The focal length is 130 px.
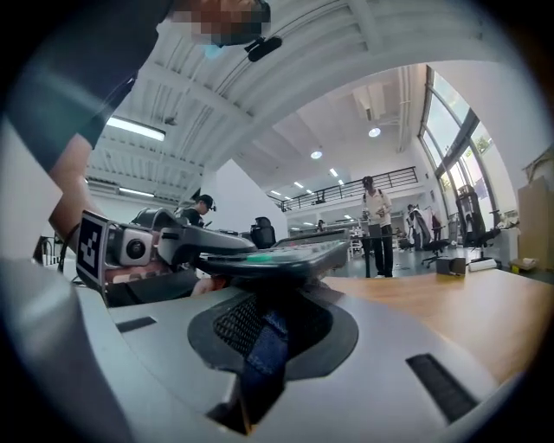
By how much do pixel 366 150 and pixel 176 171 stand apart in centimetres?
748.2

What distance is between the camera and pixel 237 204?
3.451 metres

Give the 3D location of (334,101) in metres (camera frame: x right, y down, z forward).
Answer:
(2.016, -4.106, 3.465)

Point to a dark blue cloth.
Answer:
[265,346]

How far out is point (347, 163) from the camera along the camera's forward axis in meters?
5.705

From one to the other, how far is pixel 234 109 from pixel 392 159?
6581 mm

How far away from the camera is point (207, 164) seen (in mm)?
2645

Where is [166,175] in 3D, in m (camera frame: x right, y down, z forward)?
(-3.125, -1.203, 2.926)

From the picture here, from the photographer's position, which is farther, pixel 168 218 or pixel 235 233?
pixel 235 233

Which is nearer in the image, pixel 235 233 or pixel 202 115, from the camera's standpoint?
pixel 202 115

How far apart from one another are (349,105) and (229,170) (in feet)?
15.807

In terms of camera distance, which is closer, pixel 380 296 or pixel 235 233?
pixel 380 296

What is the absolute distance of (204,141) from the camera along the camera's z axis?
2.073 m

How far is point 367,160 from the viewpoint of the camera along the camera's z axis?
5128 mm

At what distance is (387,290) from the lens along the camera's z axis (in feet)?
1.421

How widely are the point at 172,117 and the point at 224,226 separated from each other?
2.363m

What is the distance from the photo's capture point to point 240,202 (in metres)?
3.548

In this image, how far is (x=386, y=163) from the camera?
462.1 cm
